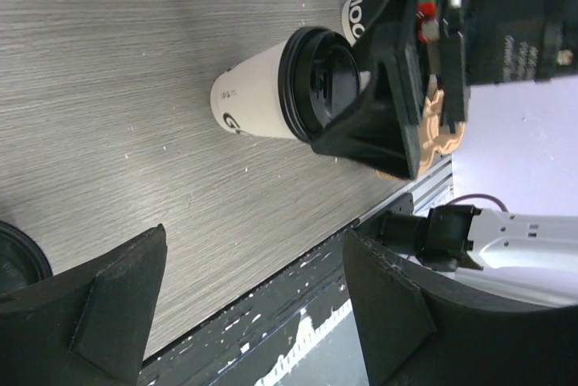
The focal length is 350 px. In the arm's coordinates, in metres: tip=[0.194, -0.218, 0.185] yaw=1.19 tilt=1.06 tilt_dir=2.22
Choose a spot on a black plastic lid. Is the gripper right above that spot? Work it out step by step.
Black plastic lid: pixel (319, 80)
Going straight down, the gripper lands at: (108, 212)
Error right in the image ≈ 0.102 m
Error up in the image ≈ 0.097 m
Image right, in the arm's axes = (cos(yaw), sin(yaw)) = (cos(1.19), sin(1.19)) = (0.372, 0.928)
Image up, in the arm's axes = (-sin(yaw), cos(yaw)) = (-0.928, 0.372)
Move = error right · image right + error up · image up = 0.102 · (0.372, 0.928) + 0.097 · (-0.928, 0.372) = (-0.052, 0.131) m
Target = tip + move = (0.194, -0.218) + (-0.052, 0.131) = (0.142, -0.087) m
Distance to move = √((-0.052)² + 0.131²) = 0.141 m
Lined up (within 0.02 m)? 0.141 ≥ 0.02, so no
